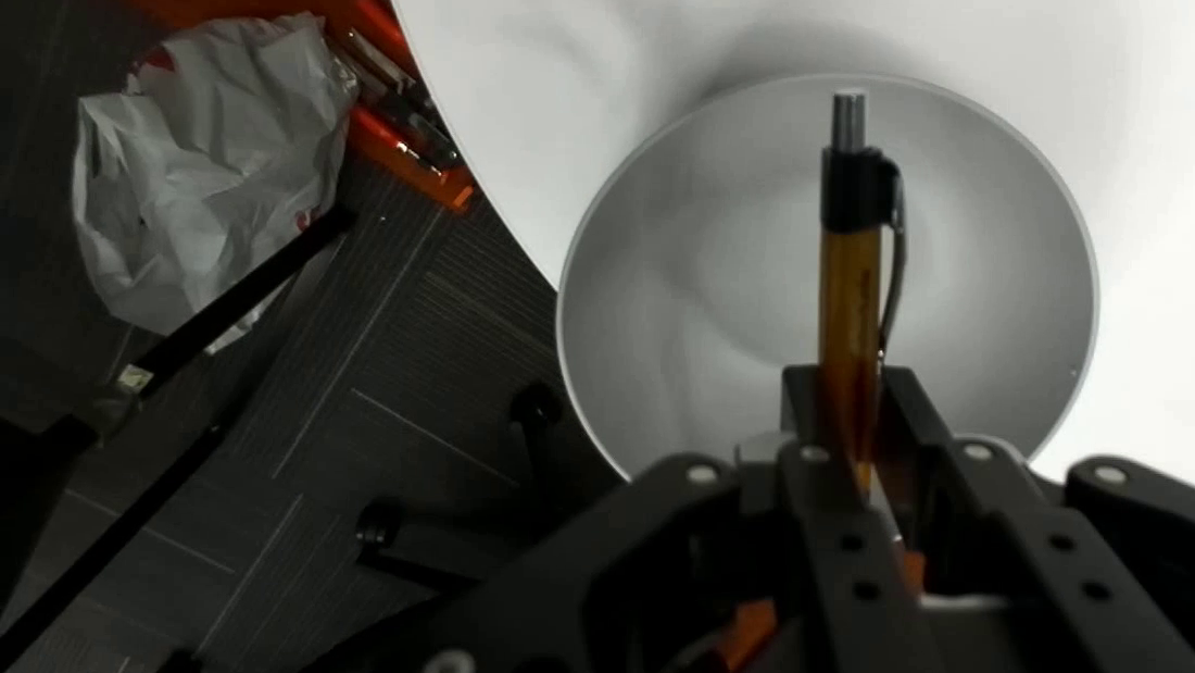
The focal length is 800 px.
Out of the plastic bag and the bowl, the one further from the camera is the plastic bag.
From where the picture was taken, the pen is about 14.4 cm away.
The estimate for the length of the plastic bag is 33.8 cm.
